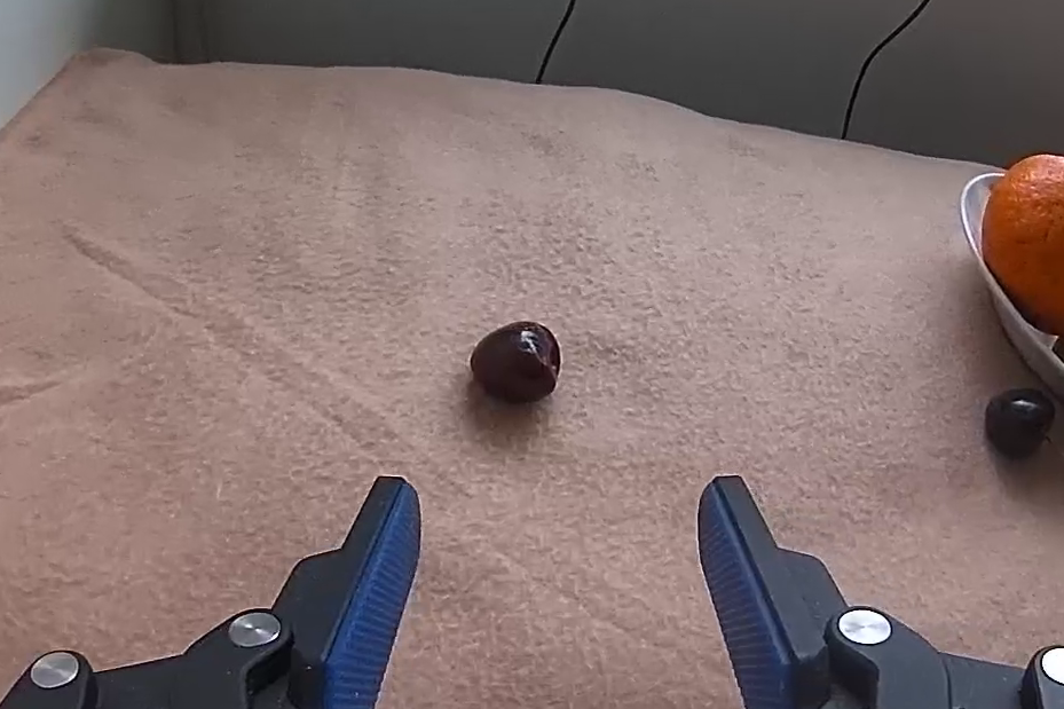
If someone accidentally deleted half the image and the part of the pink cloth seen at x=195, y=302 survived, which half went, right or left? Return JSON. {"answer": "right"}
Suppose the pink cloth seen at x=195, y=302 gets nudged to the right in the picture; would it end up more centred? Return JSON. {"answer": "yes"}
